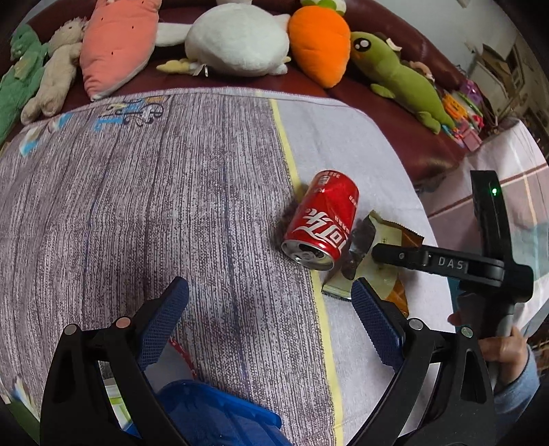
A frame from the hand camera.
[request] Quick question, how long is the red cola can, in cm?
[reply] 10.3
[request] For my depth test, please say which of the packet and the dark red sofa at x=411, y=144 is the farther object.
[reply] dark red sofa
